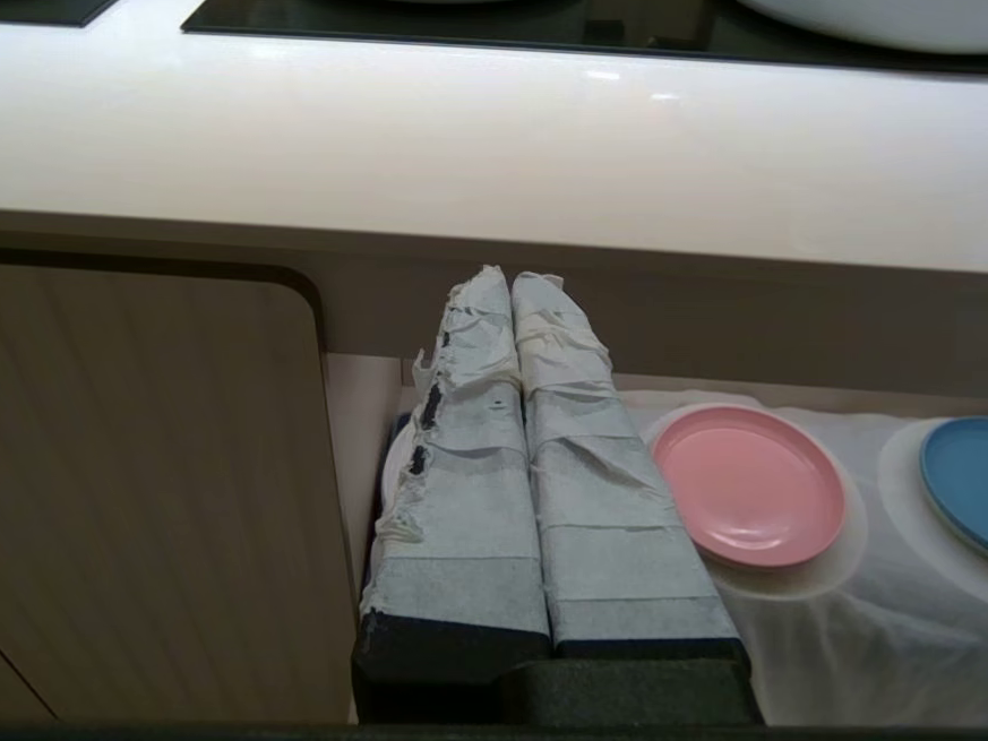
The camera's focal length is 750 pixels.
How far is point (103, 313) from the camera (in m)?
0.467
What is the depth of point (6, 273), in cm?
45.1
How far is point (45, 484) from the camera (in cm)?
59.8
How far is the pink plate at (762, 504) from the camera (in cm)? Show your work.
Real size ≈ 19.4 cm
Opposite edges: (719, 406), (790, 565)
Size in the image = √((790 - 719)² + (565 - 406)²) = 174 px
Distance = focal length · real size / size in the image = 750 · 19.4 / 174 = 83.6 cm
